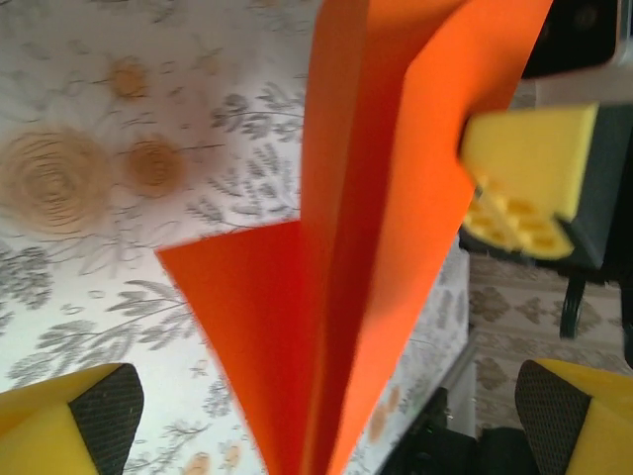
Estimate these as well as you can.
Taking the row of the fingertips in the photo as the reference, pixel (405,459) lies below it.
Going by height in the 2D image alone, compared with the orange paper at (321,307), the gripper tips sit lower.
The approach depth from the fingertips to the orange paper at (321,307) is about 1.5 cm.
